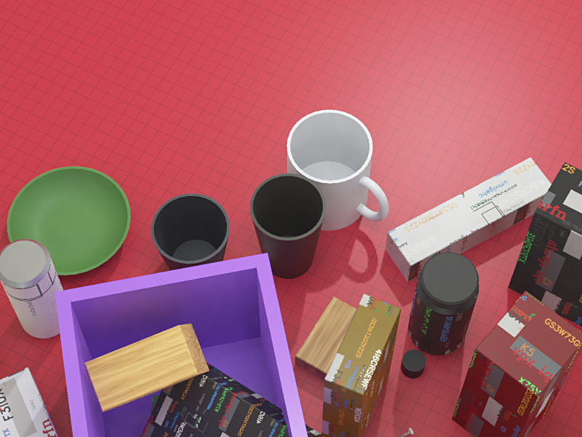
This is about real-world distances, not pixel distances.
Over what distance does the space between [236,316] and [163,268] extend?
0.452 feet

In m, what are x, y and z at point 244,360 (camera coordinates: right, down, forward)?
(-0.049, 0.148, 1.299)

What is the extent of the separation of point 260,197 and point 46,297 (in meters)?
0.237

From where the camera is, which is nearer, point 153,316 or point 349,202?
point 153,316

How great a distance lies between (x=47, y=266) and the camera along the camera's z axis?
3.965 feet

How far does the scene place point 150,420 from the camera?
3.924 ft

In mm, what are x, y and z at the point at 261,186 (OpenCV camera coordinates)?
(-30, -32, 1270)

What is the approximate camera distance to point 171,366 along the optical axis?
1.130 metres

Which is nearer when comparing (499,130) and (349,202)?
(349,202)

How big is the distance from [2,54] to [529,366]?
75.1cm

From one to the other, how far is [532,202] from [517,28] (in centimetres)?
26.2

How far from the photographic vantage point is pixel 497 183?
4.445 feet

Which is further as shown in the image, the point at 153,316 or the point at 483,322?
the point at 483,322

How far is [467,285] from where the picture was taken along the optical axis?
1199 mm

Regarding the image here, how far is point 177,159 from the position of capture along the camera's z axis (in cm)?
141.7

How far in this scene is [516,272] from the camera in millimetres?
1302

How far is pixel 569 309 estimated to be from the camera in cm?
130.2
